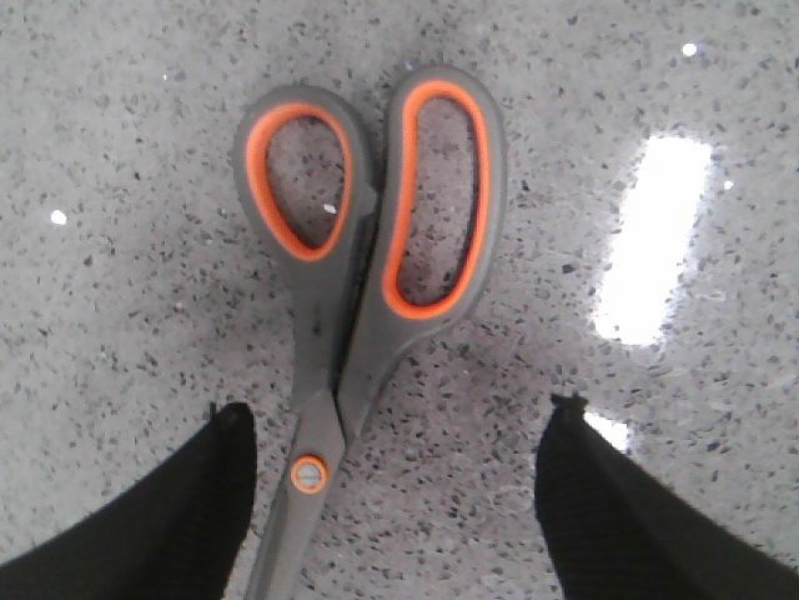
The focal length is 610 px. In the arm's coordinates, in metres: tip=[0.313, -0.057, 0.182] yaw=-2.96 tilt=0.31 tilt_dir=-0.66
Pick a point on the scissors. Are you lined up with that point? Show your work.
Scissors: at (356, 324)
Spot straight below the gripper: (442, 357)
Gap right in the picture ≈ -0.024 m
Gap up in the picture ≈ 0.010 m
Picture right, in the arm's axes = (cos(yaw), sin(yaw)) = (cos(-2.96), sin(-2.96)) = (-0.984, -0.181)
Picture up, in the arm's axes = (-sin(yaw), cos(yaw)) = (0.181, -0.984)
Move = gap right * picture right + gap up * picture up = -0.024 * (-0.984, -0.181) + 0.010 * (0.181, -0.984) = (0.025, -0.005) m
Goal = tip + move = (0.313, -0.057) + (0.025, -0.005) = (0.338, -0.062) m
Length of the move = sqrt(0.025^2 + (-0.005)^2) = 0.025 m
Lined up (within 0.02 m)? 0.025 >= 0.02, so no
